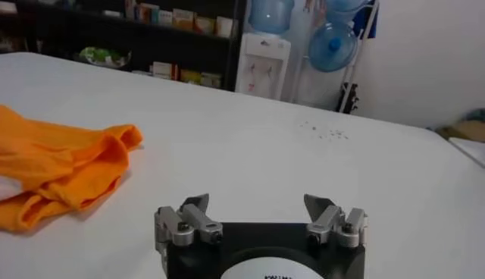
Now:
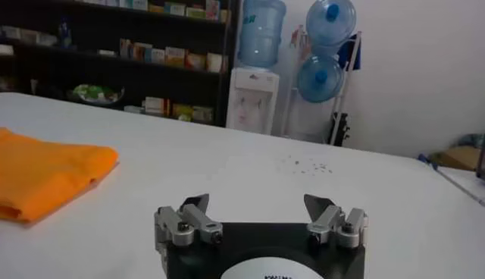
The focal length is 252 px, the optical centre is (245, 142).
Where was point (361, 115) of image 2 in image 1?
[371, 86]
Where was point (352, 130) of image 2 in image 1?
[360, 101]
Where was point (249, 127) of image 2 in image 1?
[258, 95]
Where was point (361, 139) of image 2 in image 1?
[370, 109]
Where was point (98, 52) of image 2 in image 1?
[103, 13]
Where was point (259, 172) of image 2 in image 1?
[278, 136]
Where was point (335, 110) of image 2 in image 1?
[345, 80]
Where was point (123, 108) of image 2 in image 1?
[131, 72]
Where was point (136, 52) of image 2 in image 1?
[143, 14]
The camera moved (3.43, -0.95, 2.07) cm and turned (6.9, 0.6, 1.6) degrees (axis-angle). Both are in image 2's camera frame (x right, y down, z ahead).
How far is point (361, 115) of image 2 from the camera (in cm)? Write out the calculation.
Match in image 1: (371, 86)
Lens distortion: small
Without the rotation = (371, 86) rotated by (-6.9, -0.6, -1.6) degrees = (364, 114)
Parallax in x = 364 - 361 = 3 px, too small to triangulate
Depth by eye ~ 186.8 cm
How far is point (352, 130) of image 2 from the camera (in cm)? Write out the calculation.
Match in image 1: (360, 101)
Lens distortion: small
Without the rotation = (360, 101) rotated by (-6.9, -0.6, -1.6) degrees = (355, 129)
Parallax in x = 355 - 352 = 3 px, too small to triangulate
Depth by eye ~ 191.6 cm
